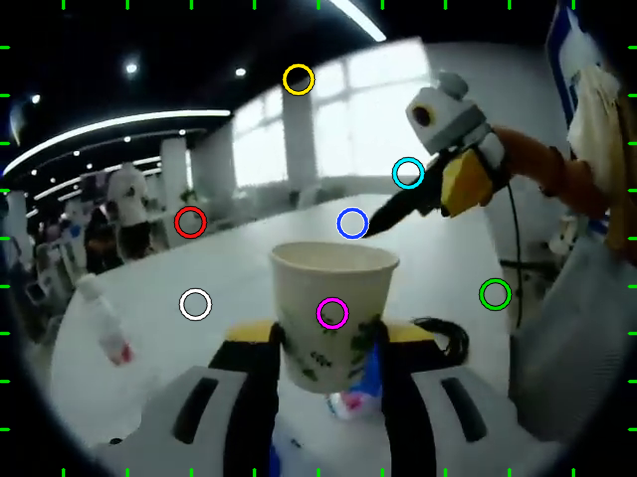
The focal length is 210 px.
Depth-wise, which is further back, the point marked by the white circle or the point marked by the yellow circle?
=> Between the point marked by the white circle and the point marked by the yellow circle, the one lying at greater depth is the point marked by the yellow circle.
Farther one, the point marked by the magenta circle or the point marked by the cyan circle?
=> Given the point marked by the magenta circle and the point marked by the cyan circle, the farther one from the lens is the point marked by the cyan circle.
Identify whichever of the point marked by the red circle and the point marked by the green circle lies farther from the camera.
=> Comparing how far the point marked by the red circle and the point marked by the green circle are from the camera, the farther is the point marked by the red circle.
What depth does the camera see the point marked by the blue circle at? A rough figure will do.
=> The scene depth at the point marked by the blue circle is 97 centimetres.
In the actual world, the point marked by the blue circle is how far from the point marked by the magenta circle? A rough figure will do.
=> A string stretched from the point marked by the blue circle to the point marked by the magenta circle would measure 90 centimetres.
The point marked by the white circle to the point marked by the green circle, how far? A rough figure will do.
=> A straight line from the point marked by the white circle to the point marked by the green circle would be 63 centimetres long.
